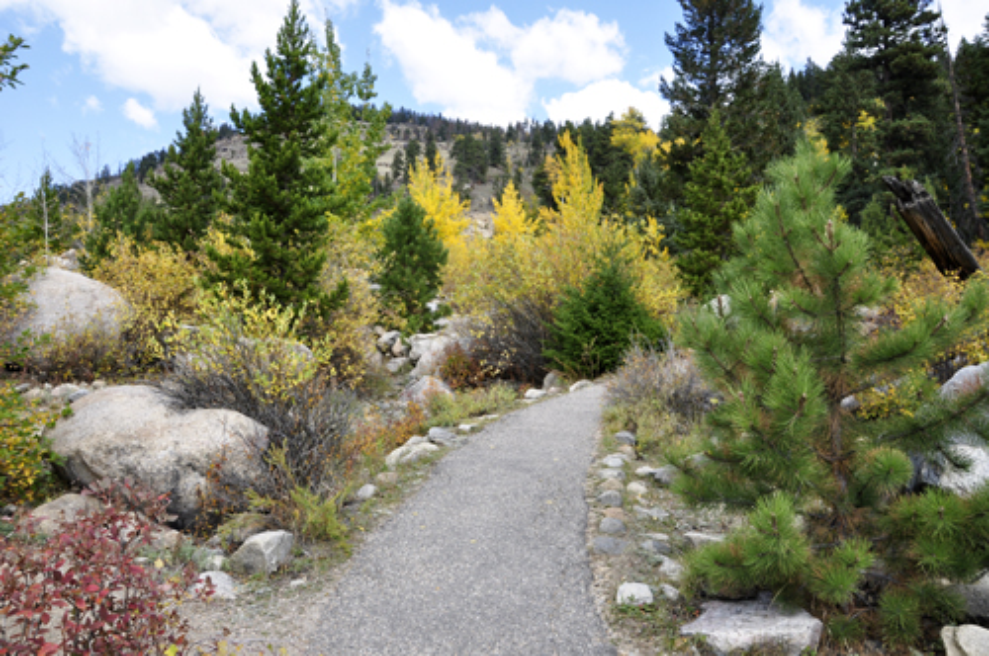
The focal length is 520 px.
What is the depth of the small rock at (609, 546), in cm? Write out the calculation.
Opposite edges: (592, 541), (626, 547)
Actual size ≈ 27.0 cm
Size in the image = sqrt((626 - 592)^2 + (547 - 541)^2) = 35 px
Depth = focal length * actual size / size in the image = 520 * 27.0 / 35 = 401.1 cm
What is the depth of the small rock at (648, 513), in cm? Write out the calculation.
Opposite edges: (633, 509), (669, 514)
Actual size ≈ 32.6 cm
Size in the image = sqrt((669 - 633)^2 + (514 - 509)^2) = 36 px
Depth = focal length * actual size / size in the image = 520 * 32.6 / 36 = 470.9 cm
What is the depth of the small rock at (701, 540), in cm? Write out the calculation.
Opposite edges: (683, 534), (722, 539)
Actual size ≈ 29.2 cm
Size in the image = sqrt((722 - 683)^2 + (539 - 534)^2) = 39 px
Depth = focal length * actual size / size in the image = 520 * 29.2 / 39 = 389.3 cm
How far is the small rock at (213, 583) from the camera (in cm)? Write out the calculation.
Opposite edges: (191, 588), (236, 592)
Actual size ≈ 30.9 cm
Size in the image = sqrt((236 - 191)^2 + (592 - 588)^2) = 45 px
Depth = focal length * actual size / size in the image = 520 * 30.9 / 45 = 357.1 cm
